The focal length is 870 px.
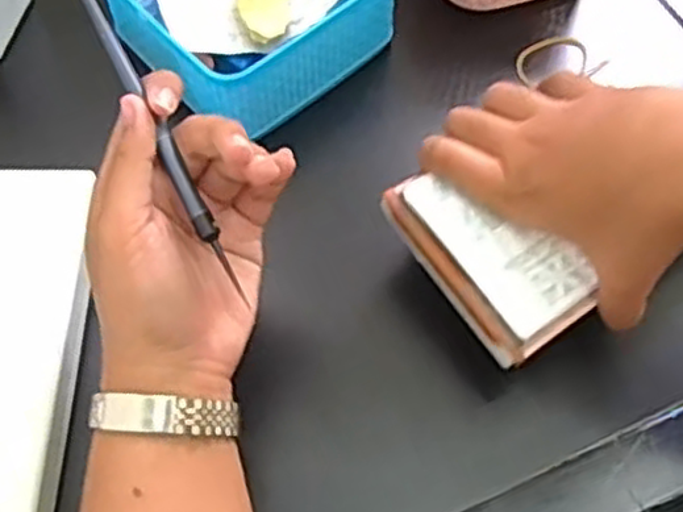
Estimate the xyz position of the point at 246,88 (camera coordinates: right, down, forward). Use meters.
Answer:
(-0.049, -0.087, 0.444)

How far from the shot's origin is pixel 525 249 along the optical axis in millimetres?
396

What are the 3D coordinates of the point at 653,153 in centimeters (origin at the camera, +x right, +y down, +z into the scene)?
(12.0, -4.0, 33.4)

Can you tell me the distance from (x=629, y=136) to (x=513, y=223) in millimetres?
71

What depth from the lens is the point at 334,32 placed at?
469mm

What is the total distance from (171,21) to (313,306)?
18.2 centimetres

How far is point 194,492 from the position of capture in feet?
1.12

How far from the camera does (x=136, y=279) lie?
1.092 feet

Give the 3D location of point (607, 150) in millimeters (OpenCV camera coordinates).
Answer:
(106, -43, 349)

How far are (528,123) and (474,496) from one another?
0.18m

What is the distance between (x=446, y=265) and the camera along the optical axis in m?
0.40

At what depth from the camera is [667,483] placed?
0.40 m

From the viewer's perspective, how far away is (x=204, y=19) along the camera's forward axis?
47.1cm

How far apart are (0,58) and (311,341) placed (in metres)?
0.25

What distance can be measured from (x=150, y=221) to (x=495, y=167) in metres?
0.15

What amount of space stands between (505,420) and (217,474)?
169 mm

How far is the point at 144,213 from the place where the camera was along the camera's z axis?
1.107ft

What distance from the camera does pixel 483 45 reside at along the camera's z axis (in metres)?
0.55
